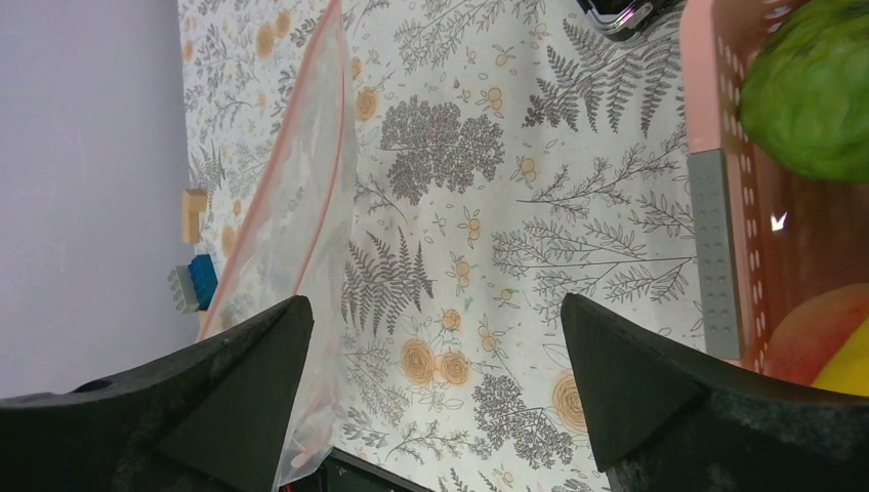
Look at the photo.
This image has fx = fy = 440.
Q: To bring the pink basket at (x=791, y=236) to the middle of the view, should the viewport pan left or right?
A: Right.
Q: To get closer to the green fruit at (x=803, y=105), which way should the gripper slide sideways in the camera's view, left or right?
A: Right.
